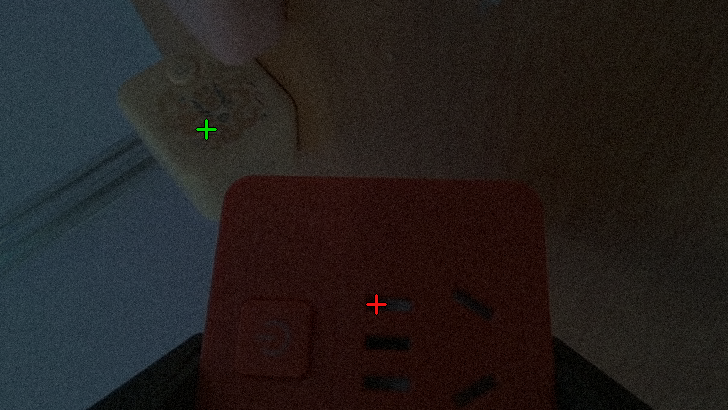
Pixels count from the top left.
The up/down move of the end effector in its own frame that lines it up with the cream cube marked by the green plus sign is 1.3cm up.
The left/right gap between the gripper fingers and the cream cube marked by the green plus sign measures 6.8cm to the left.
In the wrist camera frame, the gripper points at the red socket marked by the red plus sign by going up.
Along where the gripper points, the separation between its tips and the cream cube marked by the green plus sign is 10.7cm.
